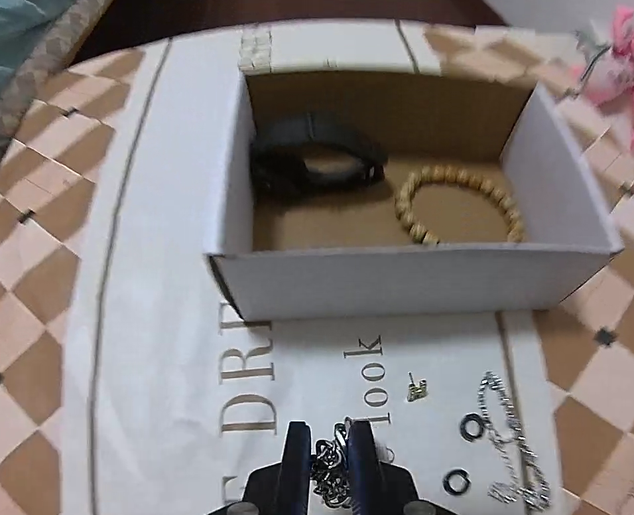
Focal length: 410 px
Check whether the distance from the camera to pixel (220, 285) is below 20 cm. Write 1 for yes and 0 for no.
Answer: 1
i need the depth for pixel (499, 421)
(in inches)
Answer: 7.2 in or so.
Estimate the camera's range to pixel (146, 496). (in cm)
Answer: I'd say 16.3 cm.
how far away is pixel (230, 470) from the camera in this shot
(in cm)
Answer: The depth is 17.2 cm.
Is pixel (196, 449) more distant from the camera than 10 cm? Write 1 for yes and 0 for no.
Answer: 1
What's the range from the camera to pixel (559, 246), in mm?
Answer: About 151 mm.
